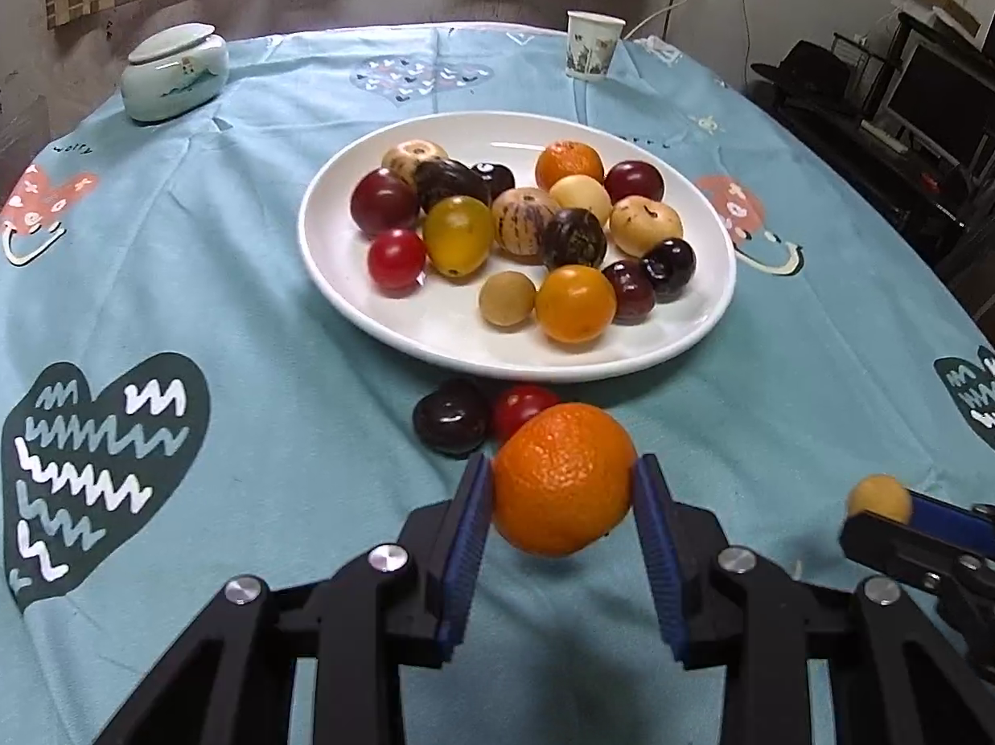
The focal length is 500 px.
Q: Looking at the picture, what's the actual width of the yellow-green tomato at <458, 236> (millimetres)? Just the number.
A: 37
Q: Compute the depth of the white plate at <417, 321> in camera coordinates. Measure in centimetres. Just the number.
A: 23.7
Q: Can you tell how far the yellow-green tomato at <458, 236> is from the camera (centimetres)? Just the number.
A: 24.3
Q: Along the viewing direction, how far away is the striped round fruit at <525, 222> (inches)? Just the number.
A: 10.2
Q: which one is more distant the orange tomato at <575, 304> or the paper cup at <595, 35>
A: paper cup
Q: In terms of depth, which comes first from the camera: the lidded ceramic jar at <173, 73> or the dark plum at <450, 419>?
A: dark plum
